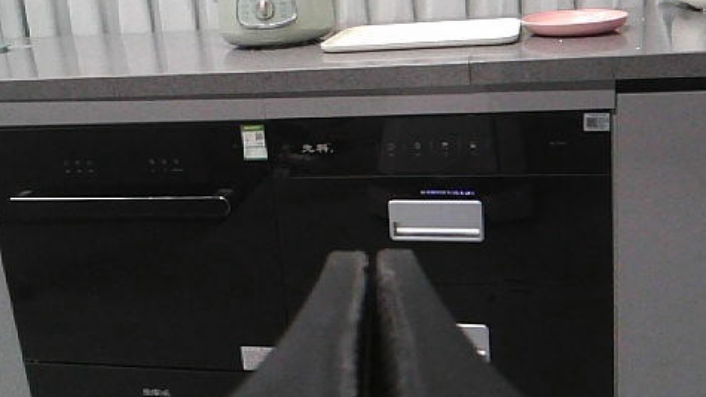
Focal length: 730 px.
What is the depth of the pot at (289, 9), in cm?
152.3
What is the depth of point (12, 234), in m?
1.49
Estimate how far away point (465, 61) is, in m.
1.21
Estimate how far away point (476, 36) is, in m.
1.42
